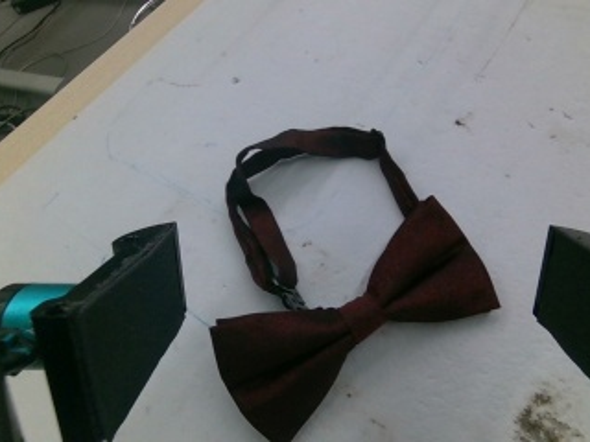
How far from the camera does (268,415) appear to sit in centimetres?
16.2

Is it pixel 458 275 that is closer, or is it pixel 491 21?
pixel 458 275

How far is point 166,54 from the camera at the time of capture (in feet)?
1.05

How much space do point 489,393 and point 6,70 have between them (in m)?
1.82

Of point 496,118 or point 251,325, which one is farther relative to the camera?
point 496,118

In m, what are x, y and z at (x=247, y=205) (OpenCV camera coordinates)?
(-0.026, -0.009, 0.225)

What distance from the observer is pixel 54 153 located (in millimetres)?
290

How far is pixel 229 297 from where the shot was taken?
0.21 metres

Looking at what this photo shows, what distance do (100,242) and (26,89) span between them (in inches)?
59.38

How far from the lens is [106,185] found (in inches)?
10.41

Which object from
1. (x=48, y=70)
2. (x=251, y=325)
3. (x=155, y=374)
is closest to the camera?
(x=251, y=325)

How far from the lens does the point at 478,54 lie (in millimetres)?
252

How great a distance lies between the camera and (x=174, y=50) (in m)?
0.32

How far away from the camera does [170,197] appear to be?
0.813 feet

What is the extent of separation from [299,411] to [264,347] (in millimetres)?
31

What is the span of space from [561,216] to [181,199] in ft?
0.68

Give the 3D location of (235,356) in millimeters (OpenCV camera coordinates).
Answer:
(-24, 55, 162)
